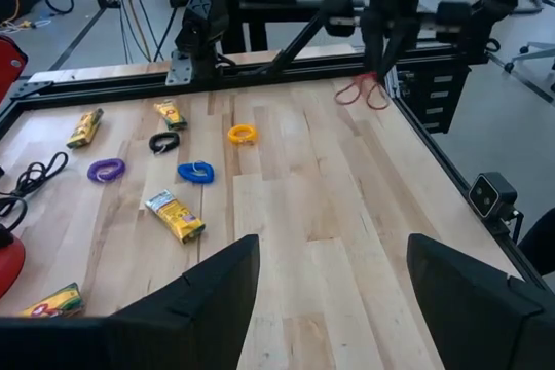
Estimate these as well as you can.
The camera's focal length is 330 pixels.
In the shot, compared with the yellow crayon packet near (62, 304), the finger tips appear higher.
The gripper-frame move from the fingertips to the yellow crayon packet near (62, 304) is 0.257 meters to the left, 0.168 meters down and 0.175 meters forward.
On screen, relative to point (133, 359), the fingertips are higher.
